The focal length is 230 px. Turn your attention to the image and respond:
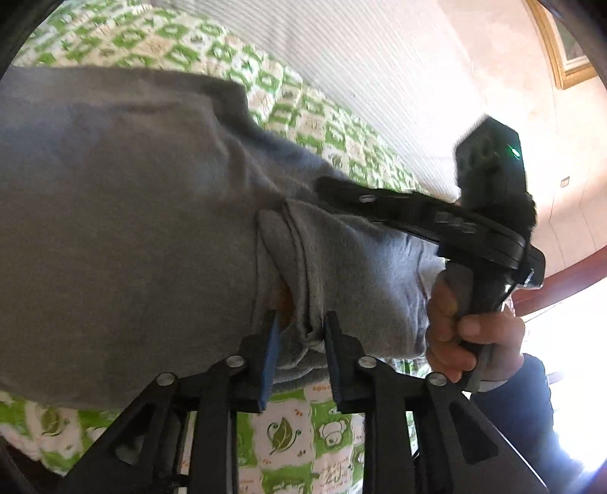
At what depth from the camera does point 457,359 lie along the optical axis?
0.393ft

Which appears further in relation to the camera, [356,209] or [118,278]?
[356,209]

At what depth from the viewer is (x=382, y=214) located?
0.409ft

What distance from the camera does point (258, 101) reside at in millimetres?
230

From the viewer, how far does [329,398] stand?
5.67 inches

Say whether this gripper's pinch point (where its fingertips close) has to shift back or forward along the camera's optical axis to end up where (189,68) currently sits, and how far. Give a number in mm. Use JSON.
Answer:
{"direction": "forward", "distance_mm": 33}

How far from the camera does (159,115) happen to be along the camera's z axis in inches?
4.35

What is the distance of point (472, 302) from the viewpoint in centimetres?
11.7

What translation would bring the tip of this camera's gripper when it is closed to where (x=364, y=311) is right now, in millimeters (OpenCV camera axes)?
(42, 1, 16)

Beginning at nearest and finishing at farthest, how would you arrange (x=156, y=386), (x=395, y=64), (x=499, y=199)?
(x=156, y=386) → (x=499, y=199) → (x=395, y=64)

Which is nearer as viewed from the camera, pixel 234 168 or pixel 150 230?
pixel 150 230

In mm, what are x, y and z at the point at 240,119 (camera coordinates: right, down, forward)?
(-48, -107, 157)

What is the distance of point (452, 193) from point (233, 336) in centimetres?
82.3

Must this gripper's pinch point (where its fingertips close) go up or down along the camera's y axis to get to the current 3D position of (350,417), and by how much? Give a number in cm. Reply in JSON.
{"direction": "down", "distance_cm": 8.6}

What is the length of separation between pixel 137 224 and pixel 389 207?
0.428ft

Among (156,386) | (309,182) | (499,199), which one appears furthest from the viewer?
(309,182)

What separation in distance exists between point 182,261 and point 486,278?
0.556ft

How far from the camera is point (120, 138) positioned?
0.089 metres

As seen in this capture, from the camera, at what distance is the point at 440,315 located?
132 mm

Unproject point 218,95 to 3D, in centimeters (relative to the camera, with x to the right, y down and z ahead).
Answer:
(-6.7, -13.0, 15.0)

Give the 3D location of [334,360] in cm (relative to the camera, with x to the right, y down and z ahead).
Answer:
(1.3, 4.0, 8.4)

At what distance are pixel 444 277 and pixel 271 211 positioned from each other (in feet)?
0.399

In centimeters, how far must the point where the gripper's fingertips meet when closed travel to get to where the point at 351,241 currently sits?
5.9

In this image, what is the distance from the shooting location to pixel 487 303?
0.358 ft

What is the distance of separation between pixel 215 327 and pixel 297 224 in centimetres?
7.2

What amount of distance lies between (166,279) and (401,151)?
60.3cm

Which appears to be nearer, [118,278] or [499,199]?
[118,278]
